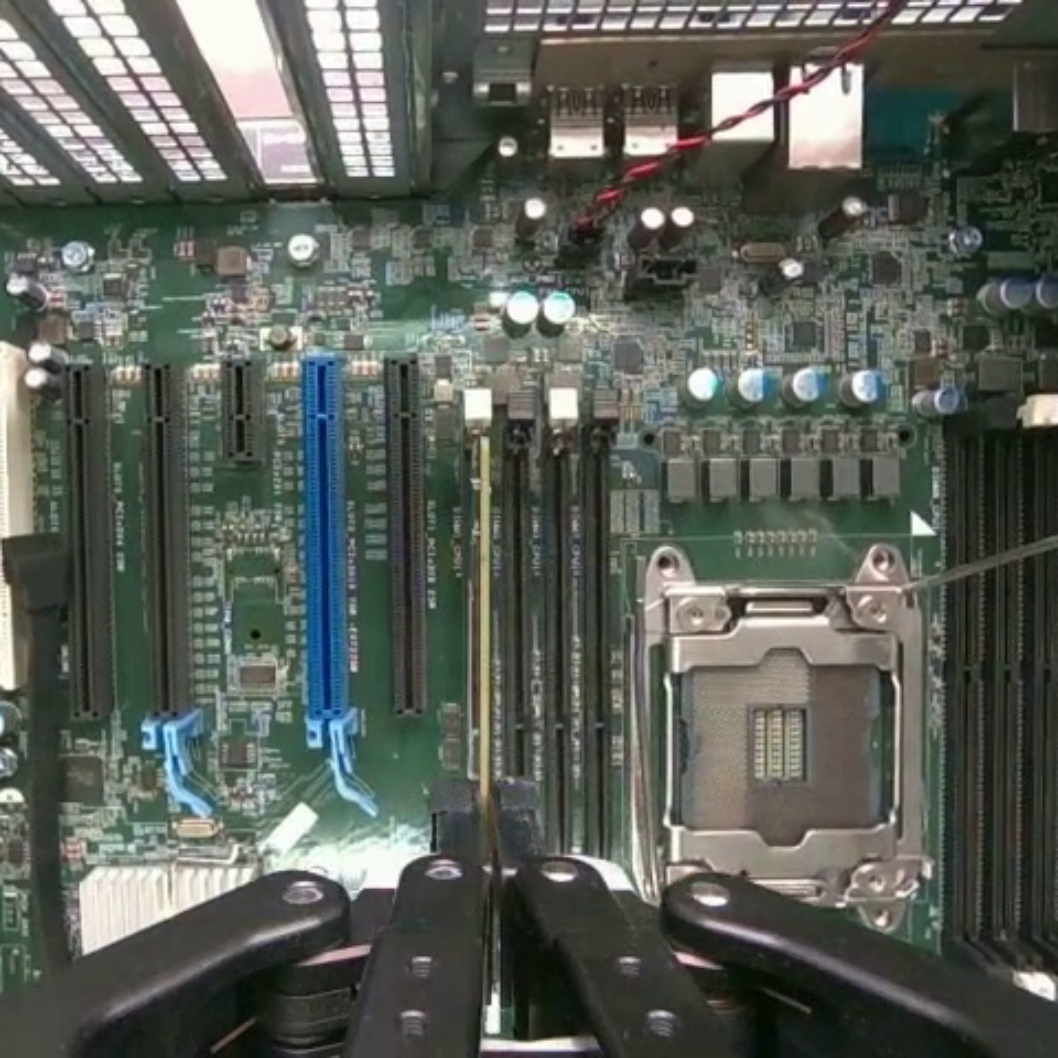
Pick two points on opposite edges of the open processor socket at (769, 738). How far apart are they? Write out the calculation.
True size ≈ 7.1 cm
Endpoints: (649, 738), (922, 738)
Size in the image = 922 - 649 = 273 px
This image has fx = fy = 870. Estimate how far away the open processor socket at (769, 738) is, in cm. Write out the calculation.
Depth = focal length * true size / size in the image = 870 * 7.1 / 273 = 22.6 cm
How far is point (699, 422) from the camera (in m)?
0.223
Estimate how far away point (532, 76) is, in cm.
19.8
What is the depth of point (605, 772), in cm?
22.4
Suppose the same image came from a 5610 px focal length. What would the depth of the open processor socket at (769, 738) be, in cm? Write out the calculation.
Depth = focal length * true size / size in the image = 5610 * 7.1 / 273 = 145.9 cm
